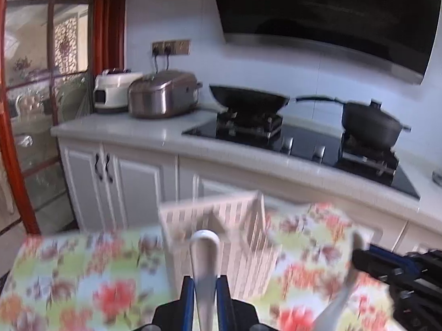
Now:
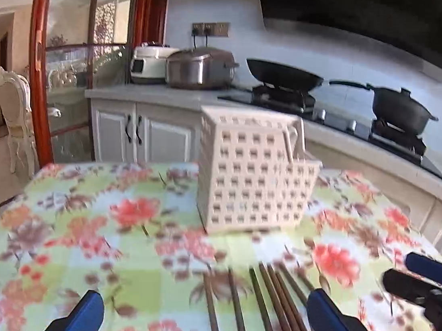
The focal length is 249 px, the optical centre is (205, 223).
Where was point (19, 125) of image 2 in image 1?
out of view
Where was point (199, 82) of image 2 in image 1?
[163, 112]
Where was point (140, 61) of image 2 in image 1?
[102, 91]
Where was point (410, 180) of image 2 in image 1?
[381, 207]
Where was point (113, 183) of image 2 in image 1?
[90, 263]
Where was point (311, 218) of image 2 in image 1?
[277, 280]
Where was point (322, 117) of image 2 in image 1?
[289, 146]
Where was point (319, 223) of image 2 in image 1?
[285, 283]
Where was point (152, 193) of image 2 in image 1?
[128, 273]
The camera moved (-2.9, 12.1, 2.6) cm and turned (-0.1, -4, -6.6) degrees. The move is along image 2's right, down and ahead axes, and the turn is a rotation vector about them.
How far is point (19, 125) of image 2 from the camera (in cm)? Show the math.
In image 1: out of view, so can't triangulate
Depth by eye ≈ 162.2 cm
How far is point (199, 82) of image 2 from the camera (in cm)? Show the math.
In image 1: (163, 112)
Lens distortion: too large to triangulate
Depth by eye ≈ 96.1 cm
